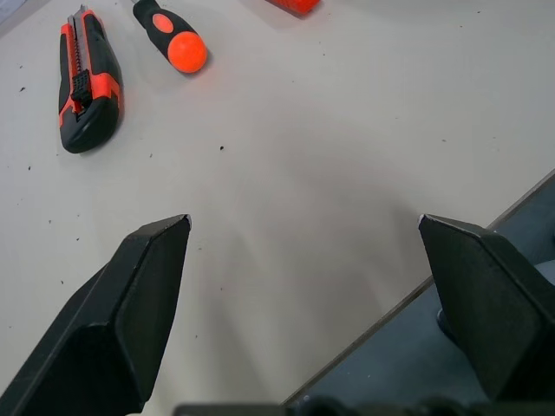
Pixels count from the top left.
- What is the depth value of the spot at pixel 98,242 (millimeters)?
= 159
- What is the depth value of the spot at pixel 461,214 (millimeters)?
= 116
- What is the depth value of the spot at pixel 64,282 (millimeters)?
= 153
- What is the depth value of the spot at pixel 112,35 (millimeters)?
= 238
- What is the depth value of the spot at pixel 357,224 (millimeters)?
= 124
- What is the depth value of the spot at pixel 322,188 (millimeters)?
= 135
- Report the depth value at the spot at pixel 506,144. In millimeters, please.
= 123
